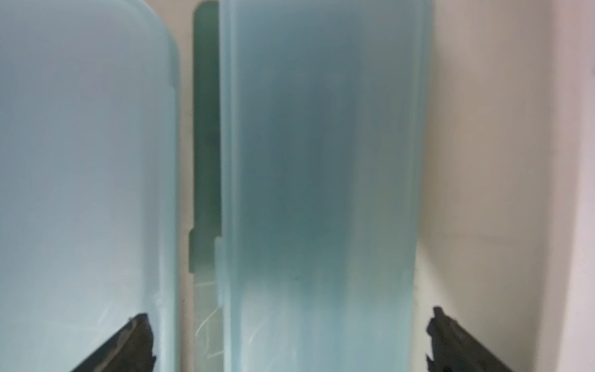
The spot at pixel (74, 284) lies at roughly 4.6 in from the camera.
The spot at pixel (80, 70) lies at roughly 4.2 in from the camera.
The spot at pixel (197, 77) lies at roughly 4.9 in from the camera.
